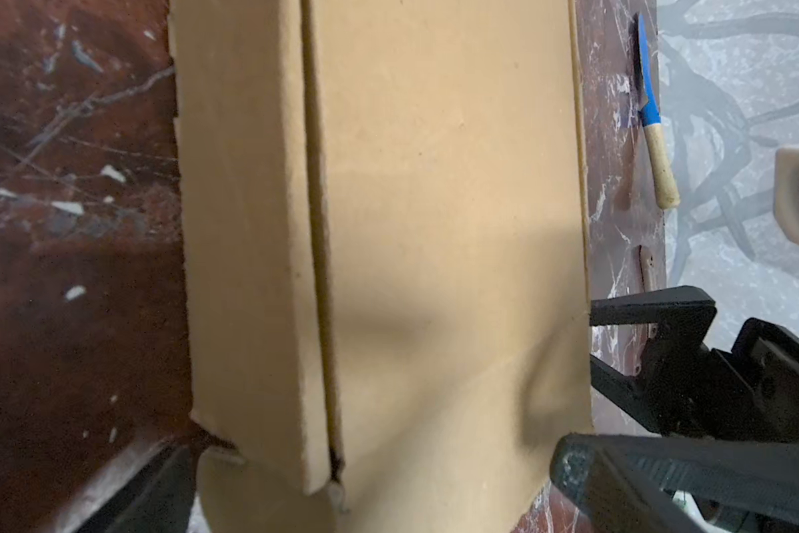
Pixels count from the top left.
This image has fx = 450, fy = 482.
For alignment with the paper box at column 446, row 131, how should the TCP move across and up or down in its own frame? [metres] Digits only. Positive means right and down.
[0.016, -0.053]
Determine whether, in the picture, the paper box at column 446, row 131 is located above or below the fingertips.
above
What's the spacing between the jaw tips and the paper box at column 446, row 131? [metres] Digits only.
0.077
